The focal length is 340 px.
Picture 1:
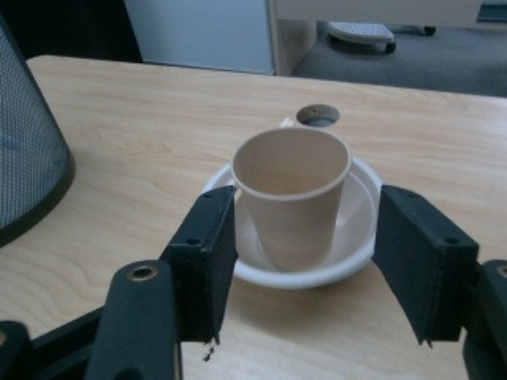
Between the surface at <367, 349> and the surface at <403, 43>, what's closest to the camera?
Comparing the surface at <367, 349> and the surface at <403, 43>, the smaller distance from the camera belongs to the surface at <367, 349>.

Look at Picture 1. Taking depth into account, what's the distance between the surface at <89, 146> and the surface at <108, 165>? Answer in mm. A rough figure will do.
The segment joining the surface at <89, 146> and the surface at <108, 165> has a length of 53 millimeters.

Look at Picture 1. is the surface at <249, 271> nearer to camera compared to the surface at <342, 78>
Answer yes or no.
Yes

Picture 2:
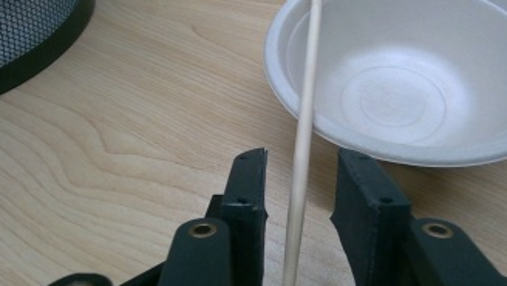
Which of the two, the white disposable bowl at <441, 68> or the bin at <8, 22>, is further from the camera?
Comparing how far the white disposable bowl at <441, 68> and the bin at <8, 22> are from the camera, the farther is the bin.

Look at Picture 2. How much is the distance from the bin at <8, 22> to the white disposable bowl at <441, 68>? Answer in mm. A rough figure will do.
The real-world distance between the bin at <8, 22> and the white disposable bowl at <441, 68> is approximately 269 millimeters.

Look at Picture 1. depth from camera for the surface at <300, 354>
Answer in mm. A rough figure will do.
The range from the camera to the surface at <300, 354> is 206 millimeters.

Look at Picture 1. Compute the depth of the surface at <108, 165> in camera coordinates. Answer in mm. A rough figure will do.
From where the picture was taken, the surface at <108, 165> is about 372 millimeters away.

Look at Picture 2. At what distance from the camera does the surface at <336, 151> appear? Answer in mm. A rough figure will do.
Relative to the camera, the surface at <336, 151> sits at a depth of 174 millimeters.

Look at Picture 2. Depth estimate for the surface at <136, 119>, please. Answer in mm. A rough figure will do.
The picture puts the surface at <136, 119> at a depth of 207 millimeters.

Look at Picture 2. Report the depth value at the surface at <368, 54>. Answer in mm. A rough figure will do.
The surface at <368, 54> has a depth from the camera of 198 millimeters.

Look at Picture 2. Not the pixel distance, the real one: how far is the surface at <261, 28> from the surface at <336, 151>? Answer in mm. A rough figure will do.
A straight line from the surface at <261, 28> to the surface at <336, 151> would be 113 millimeters long.

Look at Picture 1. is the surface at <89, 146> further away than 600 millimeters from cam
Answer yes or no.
No

